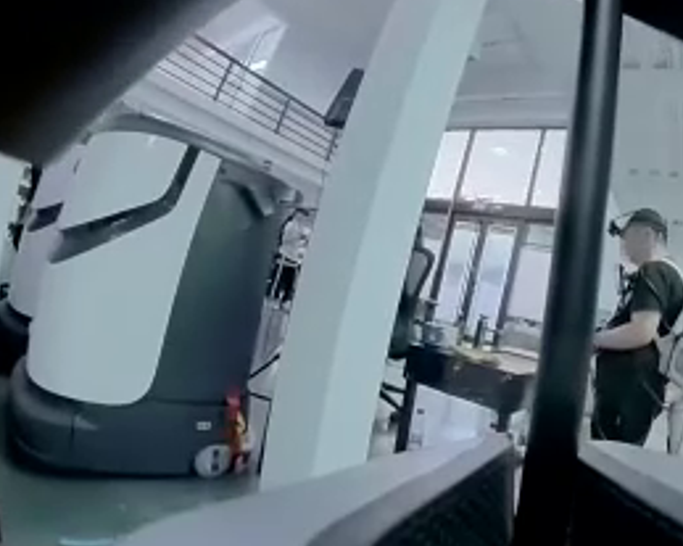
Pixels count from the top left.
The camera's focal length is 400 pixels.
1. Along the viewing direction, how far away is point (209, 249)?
Roughly 1.3 meters
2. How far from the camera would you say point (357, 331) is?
Roughly 1.2 meters
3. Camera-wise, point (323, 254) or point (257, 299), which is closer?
Point (323, 254)
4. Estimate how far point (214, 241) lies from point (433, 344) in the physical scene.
Roughly 0.9 meters
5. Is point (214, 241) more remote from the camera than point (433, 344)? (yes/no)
No
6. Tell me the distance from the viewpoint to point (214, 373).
Roughly 1.4 meters
